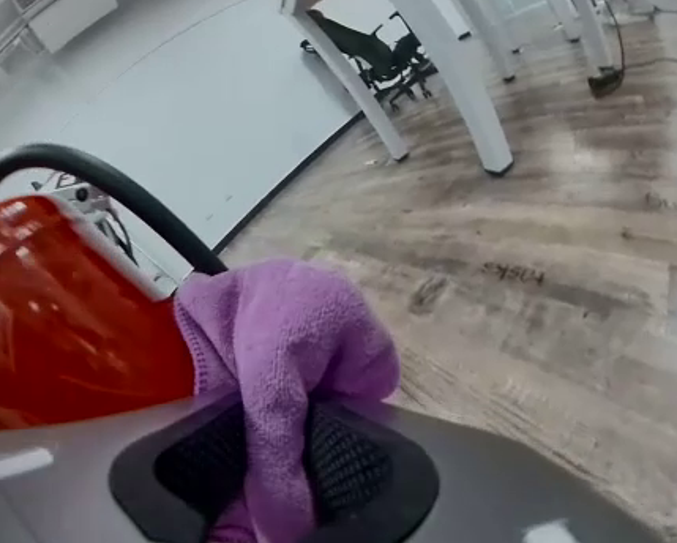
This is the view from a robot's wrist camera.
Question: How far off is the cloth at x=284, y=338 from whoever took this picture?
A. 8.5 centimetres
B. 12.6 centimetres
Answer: A.

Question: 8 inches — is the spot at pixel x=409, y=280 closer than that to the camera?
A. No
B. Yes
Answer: A.

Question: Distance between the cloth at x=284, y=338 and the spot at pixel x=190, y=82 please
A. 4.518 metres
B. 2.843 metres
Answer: B.

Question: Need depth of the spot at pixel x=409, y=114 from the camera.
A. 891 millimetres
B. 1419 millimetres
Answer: B.

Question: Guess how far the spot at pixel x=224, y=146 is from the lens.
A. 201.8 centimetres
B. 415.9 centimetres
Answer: A.

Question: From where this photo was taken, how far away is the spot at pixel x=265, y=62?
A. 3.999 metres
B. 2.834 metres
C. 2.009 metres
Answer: C.

